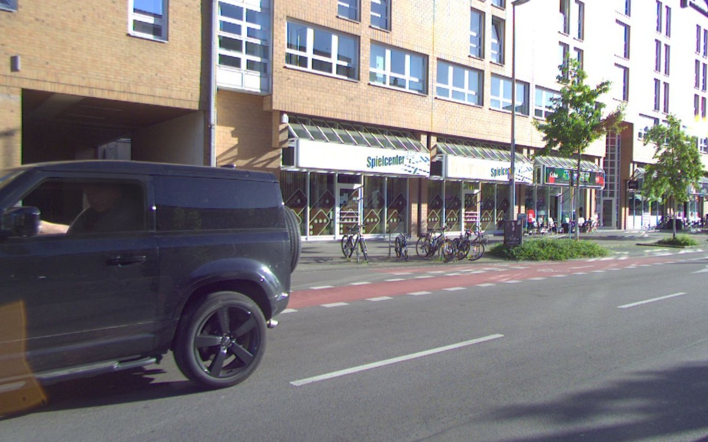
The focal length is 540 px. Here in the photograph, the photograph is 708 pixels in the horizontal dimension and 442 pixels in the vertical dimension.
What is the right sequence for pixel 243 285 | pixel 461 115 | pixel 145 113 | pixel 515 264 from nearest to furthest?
pixel 243 285, pixel 515 264, pixel 145 113, pixel 461 115

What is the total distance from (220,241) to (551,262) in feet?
45.8

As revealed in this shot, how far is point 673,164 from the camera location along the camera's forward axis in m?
26.0

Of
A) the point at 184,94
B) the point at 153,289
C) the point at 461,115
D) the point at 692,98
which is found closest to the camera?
the point at 153,289

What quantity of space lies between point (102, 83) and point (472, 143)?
19358 millimetres

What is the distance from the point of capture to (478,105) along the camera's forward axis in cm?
2555

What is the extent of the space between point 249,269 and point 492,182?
24.7 metres

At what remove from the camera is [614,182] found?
3733 centimetres

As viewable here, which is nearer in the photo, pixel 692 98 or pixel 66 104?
pixel 66 104

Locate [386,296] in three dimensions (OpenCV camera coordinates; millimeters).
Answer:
(592, 1295, 9551)

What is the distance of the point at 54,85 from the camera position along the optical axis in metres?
14.9

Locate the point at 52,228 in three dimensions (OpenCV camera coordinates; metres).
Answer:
(-2.17, 0.05, 4.00)

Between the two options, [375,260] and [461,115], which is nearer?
[375,260]

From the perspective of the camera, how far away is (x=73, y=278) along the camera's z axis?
3.99 m

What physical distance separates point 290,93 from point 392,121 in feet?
16.1

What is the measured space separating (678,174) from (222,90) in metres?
22.1

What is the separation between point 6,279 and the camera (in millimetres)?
3769

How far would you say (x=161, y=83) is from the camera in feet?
54.5

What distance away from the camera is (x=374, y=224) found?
75.6 feet

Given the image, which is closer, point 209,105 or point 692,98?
point 209,105

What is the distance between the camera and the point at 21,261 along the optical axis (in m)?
3.82

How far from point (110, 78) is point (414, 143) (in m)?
12.0

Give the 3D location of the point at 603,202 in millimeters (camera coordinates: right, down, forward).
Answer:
(17180, -1230, 36212)
